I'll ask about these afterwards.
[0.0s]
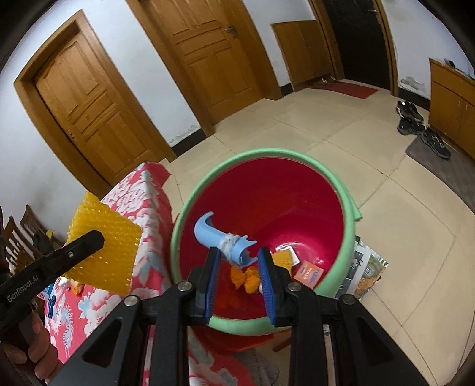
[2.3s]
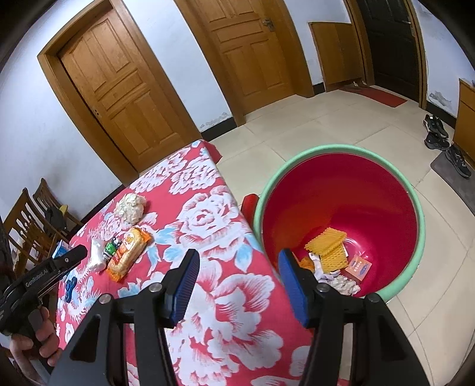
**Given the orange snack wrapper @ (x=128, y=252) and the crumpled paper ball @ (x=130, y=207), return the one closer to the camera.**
Comparing how far the orange snack wrapper @ (x=128, y=252) and the crumpled paper ball @ (x=130, y=207) are from the camera, the nearer is the orange snack wrapper.

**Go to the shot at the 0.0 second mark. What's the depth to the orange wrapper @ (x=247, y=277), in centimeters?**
The scene depth at the orange wrapper @ (x=247, y=277) is 35.6 cm.

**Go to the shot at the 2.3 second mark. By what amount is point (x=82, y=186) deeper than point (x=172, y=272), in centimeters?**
The front-to-back separation from point (x=172, y=272) back to point (x=82, y=186) is 138.4 cm.

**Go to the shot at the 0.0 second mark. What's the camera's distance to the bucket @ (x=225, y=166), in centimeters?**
The picture puts the bucket @ (x=225, y=166) at a depth of 28.6 cm.

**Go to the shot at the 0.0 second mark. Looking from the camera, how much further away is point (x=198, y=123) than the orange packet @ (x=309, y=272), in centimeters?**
Point (x=198, y=123) is more remote from the camera than the orange packet @ (x=309, y=272) by 127.5 cm.

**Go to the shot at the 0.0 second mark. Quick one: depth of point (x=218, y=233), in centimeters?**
From where the picture was taken, point (x=218, y=233) is about 13.2 cm away.

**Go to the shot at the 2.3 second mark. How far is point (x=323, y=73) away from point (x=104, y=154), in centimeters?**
The distance separating point (x=323, y=73) and point (x=104, y=154) is roughly 247.9 cm.

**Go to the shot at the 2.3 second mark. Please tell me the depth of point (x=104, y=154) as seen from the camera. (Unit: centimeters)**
The picture puts point (x=104, y=154) at a depth of 140.4 cm.

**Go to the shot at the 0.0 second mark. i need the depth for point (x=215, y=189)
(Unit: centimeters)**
Point (x=215, y=189) sits 30.0 cm from the camera.

